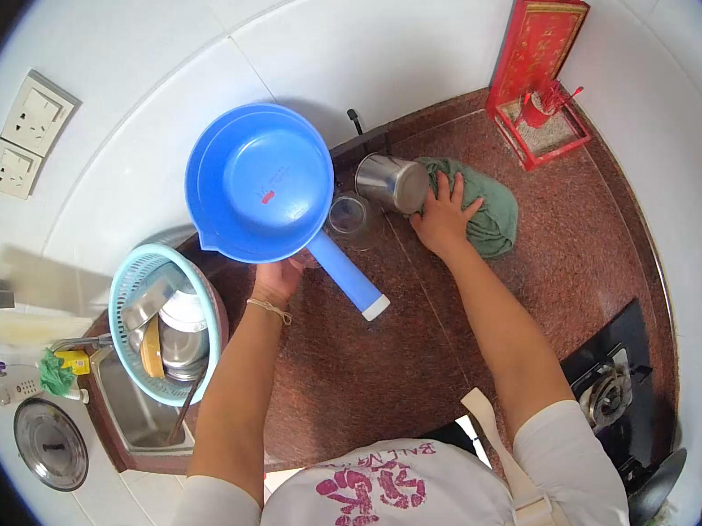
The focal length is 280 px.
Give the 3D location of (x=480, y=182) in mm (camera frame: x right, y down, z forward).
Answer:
(235, -146, 448)

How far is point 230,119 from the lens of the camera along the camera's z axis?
253mm

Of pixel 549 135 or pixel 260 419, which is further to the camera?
pixel 549 135

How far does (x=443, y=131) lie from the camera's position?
50.1 cm

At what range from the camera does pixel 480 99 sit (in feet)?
1.475

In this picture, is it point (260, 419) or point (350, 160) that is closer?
point (260, 419)

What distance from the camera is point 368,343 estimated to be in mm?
484

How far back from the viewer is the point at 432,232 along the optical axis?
42.3 cm

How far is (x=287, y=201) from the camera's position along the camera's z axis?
36.3 centimetres

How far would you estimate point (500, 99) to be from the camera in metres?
0.444

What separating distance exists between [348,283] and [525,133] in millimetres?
509

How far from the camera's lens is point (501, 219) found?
44.8 cm

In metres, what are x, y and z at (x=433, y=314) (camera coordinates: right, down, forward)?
(0.145, 0.091, 0.469)

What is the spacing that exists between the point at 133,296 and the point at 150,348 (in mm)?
146

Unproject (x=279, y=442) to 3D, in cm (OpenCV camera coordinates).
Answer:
(-16.1, 38.9, 49.1)

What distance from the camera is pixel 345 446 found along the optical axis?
1.526ft

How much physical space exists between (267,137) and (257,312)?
244 millimetres

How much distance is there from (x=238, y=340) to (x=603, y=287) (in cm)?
68.2

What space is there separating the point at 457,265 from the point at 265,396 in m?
0.330

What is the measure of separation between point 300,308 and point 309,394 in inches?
6.79
